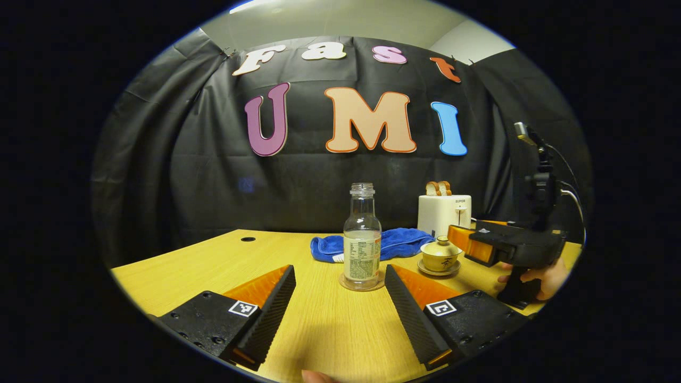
Along the viewing direction, how far away is the wooden table located at (213, 260)? Roughly is fine. Answer in a sentence.
In this image, the depth of the wooden table located at (213, 260) is roughly 34 centimetres.

is the round coaster located at (362, 285) more distant from the lens than the spot at (210, 132)
No.

Estimate the true distance between the wooden table located at (213, 260) and the cream teacup located at (441, 257). Roughly is fine. Answer in a sentence.
Between the wooden table located at (213, 260) and the cream teacup located at (441, 257), the distance is 55 centimetres.

please estimate depth for the cream teacup located at (441, 257)
Roughly is fine. Answer in a sentence.
The distance from the camera to the cream teacup located at (441, 257) comes out to 26 centimetres.

Could you check which is nearer to the camera, the spot at (247, 233) or the spot at (470, 208)? Answer in a sentence.
Comparing the spot at (247, 233) with the spot at (470, 208), the nearer to the camera is the spot at (470, 208).

Tell me how far into the scene the spot at (328, 157) sits, measured from the camera. Roughly is fine. Answer in a sentence.
The depth of the spot at (328, 157) is 64 centimetres.

How far does the camera sit from the spot at (292, 206)? Roughly is fine. Answer in a sentence.
The depth of the spot at (292, 206) is 67 centimetres.

Along the viewing direction, how far away is the spot at (295, 136)? Roughly is fine. Answer in a sentence.
Along the camera's viewing axis, the spot at (295, 136) is 63 centimetres out.

